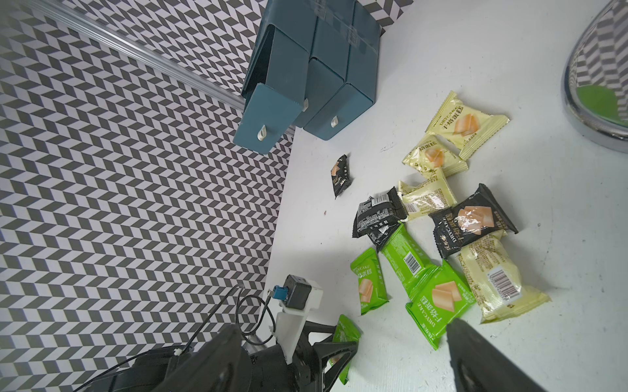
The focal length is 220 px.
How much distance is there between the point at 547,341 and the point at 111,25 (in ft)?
3.52

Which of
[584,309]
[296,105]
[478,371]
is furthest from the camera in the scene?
[296,105]

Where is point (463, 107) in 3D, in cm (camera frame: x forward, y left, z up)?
(26.7, -16.5, 11.0)

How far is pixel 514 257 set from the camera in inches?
8.09

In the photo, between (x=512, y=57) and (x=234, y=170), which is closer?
(x=512, y=57)

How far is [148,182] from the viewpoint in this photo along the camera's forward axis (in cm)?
65.1

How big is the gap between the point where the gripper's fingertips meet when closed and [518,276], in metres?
0.17

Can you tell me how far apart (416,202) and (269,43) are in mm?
344

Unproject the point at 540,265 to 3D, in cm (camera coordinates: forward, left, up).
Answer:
(18.9, -18.4, -5.0)

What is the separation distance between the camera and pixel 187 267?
2.227 feet

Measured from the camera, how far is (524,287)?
0.18 m

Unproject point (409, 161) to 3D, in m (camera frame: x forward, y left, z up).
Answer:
(0.317, -0.118, 0.057)

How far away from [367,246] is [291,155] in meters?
0.51

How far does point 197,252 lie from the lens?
0.70m

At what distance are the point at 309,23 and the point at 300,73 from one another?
0.311ft

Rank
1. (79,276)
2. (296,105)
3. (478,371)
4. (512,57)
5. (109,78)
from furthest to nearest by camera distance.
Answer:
(109,78) > (79,276) > (296,105) > (512,57) > (478,371)

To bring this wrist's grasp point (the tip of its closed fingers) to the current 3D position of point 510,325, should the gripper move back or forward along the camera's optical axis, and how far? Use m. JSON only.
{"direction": "forward", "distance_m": 0.099}

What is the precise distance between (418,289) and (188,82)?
0.89 metres

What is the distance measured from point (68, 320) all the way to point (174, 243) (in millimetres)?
255

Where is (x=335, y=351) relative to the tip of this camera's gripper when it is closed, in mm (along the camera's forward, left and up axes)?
(221, -6, -148)

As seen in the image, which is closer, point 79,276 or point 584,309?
point 584,309

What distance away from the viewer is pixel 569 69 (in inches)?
7.72

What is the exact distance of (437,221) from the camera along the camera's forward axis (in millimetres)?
256

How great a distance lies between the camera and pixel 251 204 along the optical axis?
821 mm

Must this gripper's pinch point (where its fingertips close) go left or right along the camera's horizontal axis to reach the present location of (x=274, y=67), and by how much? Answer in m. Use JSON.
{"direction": "left", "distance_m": 0.084}

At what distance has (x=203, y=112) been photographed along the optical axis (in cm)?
76.7

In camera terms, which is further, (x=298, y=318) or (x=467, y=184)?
(x=298, y=318)
